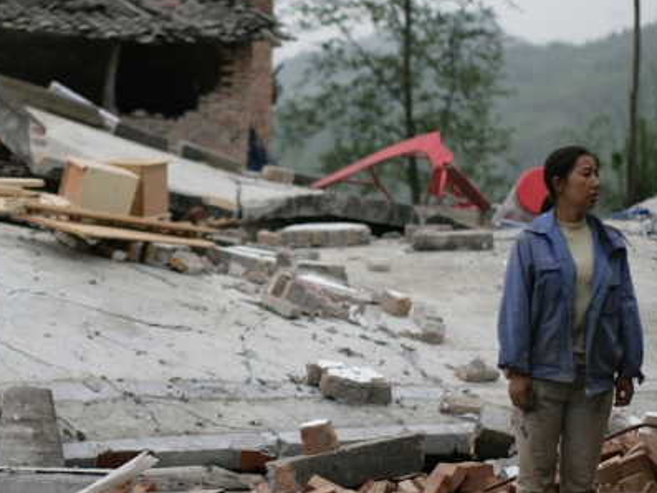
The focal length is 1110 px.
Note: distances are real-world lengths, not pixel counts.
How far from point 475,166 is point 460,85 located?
213 cm

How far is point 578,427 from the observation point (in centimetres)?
421

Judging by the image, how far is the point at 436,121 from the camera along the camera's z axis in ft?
89.2

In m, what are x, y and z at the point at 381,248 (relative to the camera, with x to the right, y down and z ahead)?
(0.60, 0.03, 12.89)

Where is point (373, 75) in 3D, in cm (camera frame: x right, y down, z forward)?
(110, -425, 2780)

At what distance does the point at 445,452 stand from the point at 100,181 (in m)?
4.00

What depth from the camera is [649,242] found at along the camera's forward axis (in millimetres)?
12831

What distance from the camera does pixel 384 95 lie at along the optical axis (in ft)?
91.5

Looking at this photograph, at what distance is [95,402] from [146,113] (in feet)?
40.5

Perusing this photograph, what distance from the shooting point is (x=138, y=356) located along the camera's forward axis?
23.1 ft

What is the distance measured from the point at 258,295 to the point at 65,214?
1.69m

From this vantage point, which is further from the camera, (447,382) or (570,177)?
(447,382)

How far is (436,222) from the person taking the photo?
48.6 feet

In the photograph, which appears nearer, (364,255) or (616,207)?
(364,255)

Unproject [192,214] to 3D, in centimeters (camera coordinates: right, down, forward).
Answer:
(-136, -32, 1112)

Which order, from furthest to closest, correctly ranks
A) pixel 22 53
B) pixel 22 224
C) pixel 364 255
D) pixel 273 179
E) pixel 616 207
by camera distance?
pixel 616 207 → pixel 22 53 → pixel 273 179 → pixel 364 255 → pixel 22 224

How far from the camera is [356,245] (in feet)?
43.1

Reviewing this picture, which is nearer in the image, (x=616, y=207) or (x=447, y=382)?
(x=447, y=382)

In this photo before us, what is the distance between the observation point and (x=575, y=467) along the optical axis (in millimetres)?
4231

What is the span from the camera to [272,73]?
2141cm

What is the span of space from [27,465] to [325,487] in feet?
4.62

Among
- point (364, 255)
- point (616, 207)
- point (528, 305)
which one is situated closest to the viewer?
point (528, 305)

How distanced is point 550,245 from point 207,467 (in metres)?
2.31
